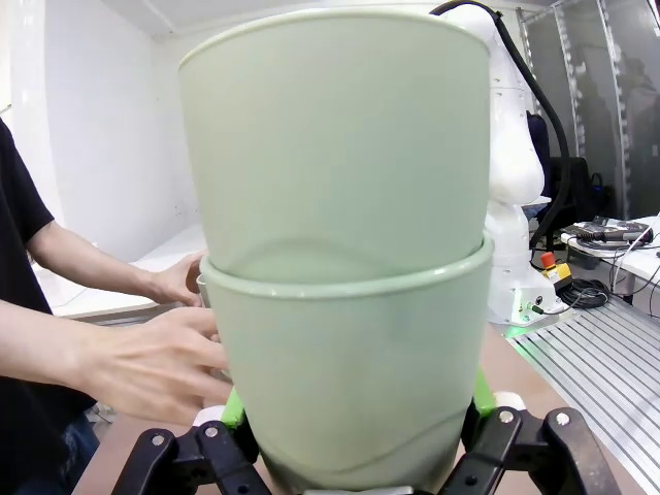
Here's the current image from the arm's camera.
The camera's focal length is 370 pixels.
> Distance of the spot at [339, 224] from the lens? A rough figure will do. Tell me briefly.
In this image, the depth of the spot at [339, 224] is roughly 3 inches.
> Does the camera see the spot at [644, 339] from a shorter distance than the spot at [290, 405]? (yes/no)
no
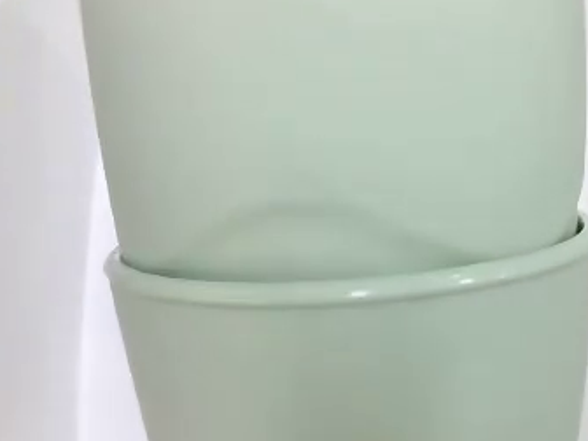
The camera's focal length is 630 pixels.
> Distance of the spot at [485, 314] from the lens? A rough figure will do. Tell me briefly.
In this image, the depth of the spot at [485, 314] is roughly 3 inches.
